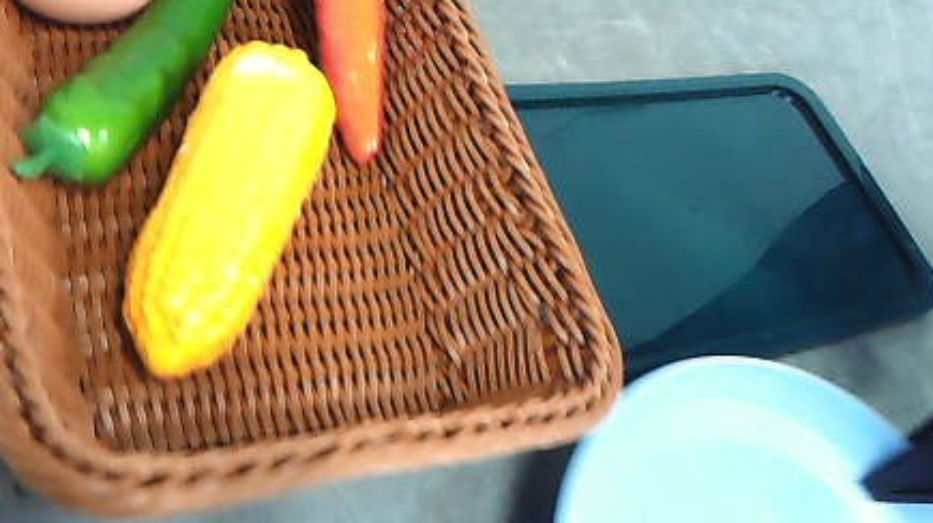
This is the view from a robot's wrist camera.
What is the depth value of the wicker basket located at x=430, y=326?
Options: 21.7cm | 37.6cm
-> 37.6cm
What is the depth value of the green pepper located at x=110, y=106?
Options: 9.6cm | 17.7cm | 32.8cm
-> 32.8cm
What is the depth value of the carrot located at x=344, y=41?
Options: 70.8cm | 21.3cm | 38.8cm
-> 38.8cm
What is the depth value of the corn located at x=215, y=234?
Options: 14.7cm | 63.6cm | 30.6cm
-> 30.6cm
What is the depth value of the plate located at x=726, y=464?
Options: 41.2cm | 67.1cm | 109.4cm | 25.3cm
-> 41.2cm
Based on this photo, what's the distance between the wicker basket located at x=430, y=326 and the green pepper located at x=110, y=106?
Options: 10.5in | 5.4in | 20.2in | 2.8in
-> 5.4in
